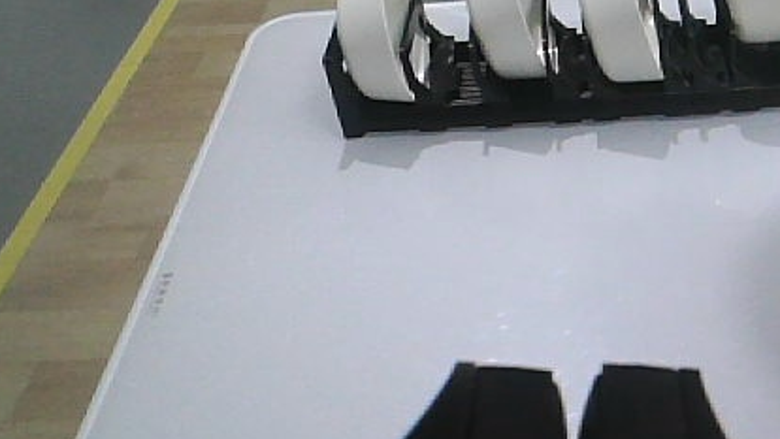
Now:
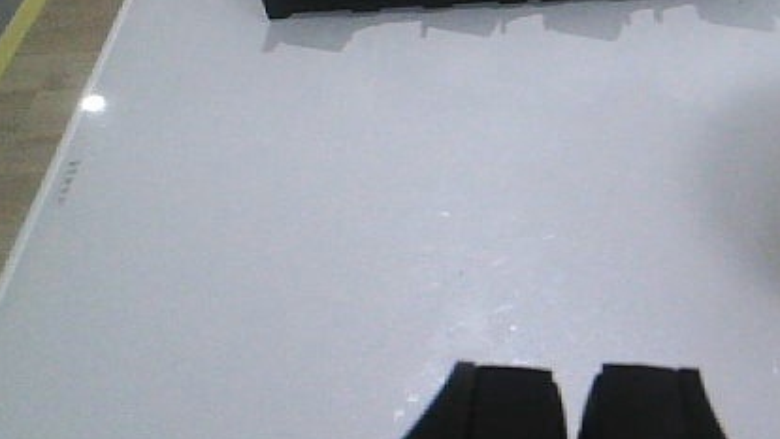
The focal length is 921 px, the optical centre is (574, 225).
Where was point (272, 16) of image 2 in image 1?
[348, 135]
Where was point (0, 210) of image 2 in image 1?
[74, 294]
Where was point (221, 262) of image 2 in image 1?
[299, 371]
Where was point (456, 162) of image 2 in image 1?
[515, 276]
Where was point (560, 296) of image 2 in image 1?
hidden
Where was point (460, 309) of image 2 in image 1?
hidden
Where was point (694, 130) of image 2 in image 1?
[738, 247]
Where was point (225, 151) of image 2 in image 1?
[303, 264]
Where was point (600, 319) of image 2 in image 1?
hidden
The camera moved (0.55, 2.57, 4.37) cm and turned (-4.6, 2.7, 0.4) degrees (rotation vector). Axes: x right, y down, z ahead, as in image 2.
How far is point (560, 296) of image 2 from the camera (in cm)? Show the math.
Same point in image 1: hidden, so can't triangulate
Depth by eye ~ 54.0 cm
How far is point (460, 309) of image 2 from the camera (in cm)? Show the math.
Same point in image 1: hidden, so can't triangulate
Depth by eye ~ 53.7 cm
